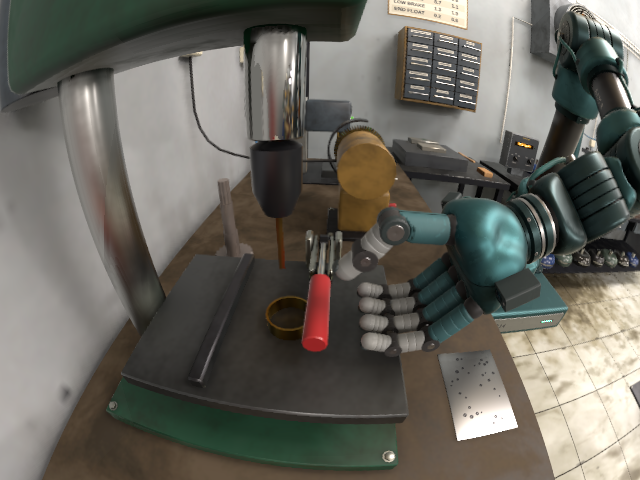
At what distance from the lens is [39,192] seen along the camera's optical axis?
0.24m

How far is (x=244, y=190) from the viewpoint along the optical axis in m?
1.02

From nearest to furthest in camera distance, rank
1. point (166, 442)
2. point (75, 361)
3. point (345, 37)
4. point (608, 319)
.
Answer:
point (345, 37) < point (166, 442) < point (75, 361) < point (608, 319)

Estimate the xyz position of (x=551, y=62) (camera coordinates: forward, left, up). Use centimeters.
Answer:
(138.4, -196.3, 150.5)

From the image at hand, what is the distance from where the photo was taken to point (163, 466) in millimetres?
229

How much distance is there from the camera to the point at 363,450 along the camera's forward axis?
0.842ft

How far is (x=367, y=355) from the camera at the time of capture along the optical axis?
0.25 meters

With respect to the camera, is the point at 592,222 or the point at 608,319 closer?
the point at 592,222

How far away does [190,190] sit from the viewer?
2.349ft

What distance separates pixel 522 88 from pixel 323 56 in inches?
64.12

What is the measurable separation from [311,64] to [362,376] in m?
2.00

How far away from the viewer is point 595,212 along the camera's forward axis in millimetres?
154

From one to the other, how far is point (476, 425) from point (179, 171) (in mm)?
826

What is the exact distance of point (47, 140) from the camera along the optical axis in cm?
23.5

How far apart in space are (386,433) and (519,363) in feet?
5.04

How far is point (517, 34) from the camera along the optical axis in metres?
1.34

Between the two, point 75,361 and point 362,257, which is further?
point 75,361

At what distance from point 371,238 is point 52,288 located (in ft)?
1.47

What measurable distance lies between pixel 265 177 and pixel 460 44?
192.6cm

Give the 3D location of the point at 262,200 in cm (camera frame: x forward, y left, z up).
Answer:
(20.1, 4.3, 3.0)

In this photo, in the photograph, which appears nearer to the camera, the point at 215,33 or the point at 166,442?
the point at 215,33

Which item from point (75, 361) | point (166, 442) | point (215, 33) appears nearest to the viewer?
point (215, 33)

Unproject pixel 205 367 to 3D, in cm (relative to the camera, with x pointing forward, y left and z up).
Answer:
(21.4, 10.3, -11.4)
